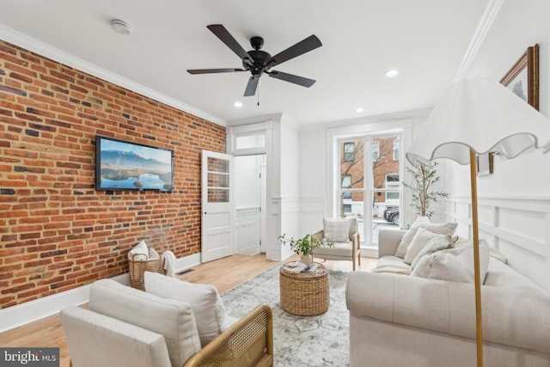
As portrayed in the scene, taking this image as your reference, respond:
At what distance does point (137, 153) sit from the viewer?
3.38 m

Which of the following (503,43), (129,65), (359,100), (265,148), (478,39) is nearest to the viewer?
(503,43)

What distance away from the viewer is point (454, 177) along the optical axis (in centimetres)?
367

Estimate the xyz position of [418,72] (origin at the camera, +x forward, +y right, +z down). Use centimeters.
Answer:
(308, 170, -131)

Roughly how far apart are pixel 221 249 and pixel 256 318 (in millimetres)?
3414

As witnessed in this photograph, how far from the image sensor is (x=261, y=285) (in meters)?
3.36

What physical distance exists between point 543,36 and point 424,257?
4.45 ft

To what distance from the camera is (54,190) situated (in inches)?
102

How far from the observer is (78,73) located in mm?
2812

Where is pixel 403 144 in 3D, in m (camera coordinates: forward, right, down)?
(4.70, 2.32, -0.70)

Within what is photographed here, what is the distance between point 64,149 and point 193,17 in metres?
1.90

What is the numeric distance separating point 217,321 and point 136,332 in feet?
1.19

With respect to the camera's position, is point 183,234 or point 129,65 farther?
point 183,234

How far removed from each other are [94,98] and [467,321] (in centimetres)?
379

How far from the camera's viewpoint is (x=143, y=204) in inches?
138

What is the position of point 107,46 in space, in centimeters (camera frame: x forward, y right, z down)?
(254, -163, -133)

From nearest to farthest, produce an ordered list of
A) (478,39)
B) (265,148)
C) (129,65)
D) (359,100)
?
(478,39), (129,65), (359,100), (265,148)

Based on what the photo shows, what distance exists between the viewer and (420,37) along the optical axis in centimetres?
239

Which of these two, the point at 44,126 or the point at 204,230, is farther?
the point at 204,230

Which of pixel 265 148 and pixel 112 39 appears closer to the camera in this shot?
pixel 112 39

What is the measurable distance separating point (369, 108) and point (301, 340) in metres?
3.70

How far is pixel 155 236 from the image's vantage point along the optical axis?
3.66 m

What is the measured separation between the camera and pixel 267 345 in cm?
159
